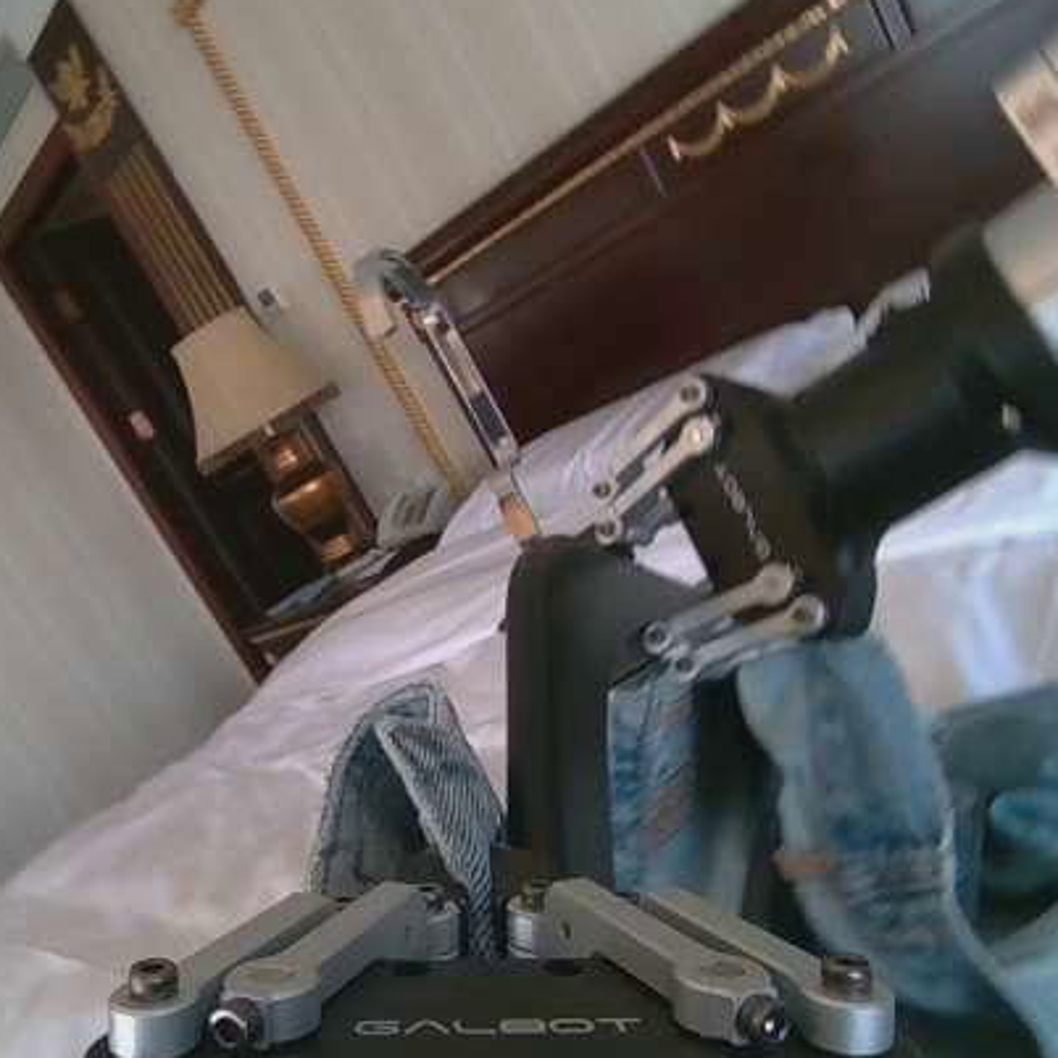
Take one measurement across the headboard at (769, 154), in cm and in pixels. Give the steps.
True size ≈ 55.2 cm
Endpoints: (690, 45), (870, 295)
Apparent size = √((870 - 690)² + (295 - 45)²) = 308 px
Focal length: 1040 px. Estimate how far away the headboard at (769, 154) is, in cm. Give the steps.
Depth = focal length × true size / apparent size = 1040 × 55.2 / 308 = 186.4 cm
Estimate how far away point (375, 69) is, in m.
2.31
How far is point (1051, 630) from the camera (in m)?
0.69
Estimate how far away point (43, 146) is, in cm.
321.6
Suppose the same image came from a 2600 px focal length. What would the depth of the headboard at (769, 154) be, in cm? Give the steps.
Depth = focal length × true size / apparent size = 2600 × 55.2 / 308 = 466.0 cm
